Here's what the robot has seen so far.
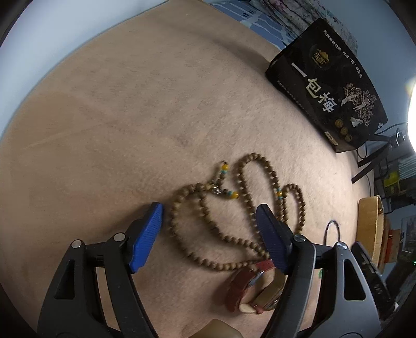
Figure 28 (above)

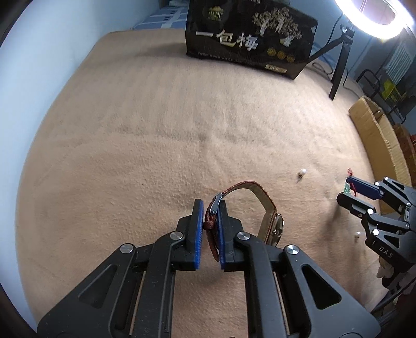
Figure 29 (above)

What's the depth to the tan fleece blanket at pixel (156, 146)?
6.4 inches.

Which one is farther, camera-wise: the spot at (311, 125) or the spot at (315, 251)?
The spot at (311, 125).

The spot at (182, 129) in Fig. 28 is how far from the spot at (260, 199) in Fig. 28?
3.9 inches.

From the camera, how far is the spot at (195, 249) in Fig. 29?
2.7 inches.

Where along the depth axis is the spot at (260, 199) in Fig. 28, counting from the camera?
5.8 inches.

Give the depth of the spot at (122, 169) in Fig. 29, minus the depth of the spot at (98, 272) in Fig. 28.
2.7 inches.

